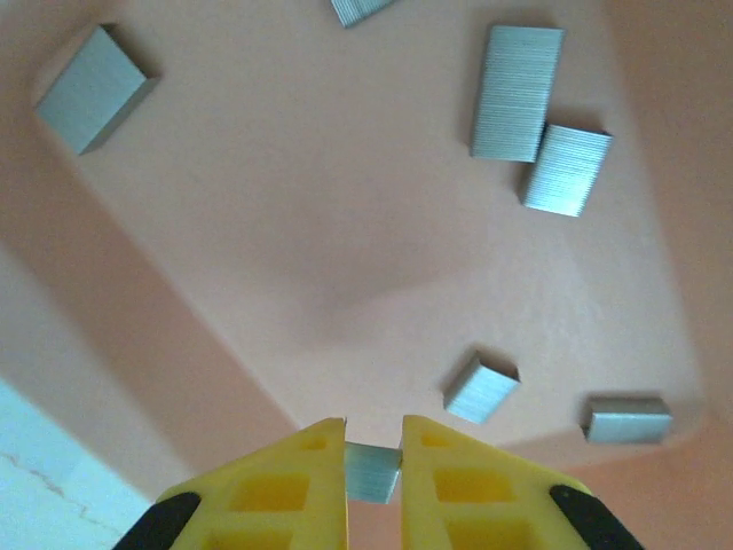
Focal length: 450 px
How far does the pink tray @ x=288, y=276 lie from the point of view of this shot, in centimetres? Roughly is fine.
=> 12
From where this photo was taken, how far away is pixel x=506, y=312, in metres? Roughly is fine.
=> 0.11
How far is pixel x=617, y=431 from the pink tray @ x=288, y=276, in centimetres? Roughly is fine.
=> 10
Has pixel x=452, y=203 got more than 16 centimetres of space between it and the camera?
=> nope
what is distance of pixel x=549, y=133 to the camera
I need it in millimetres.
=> 85
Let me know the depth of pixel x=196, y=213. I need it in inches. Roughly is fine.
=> 4
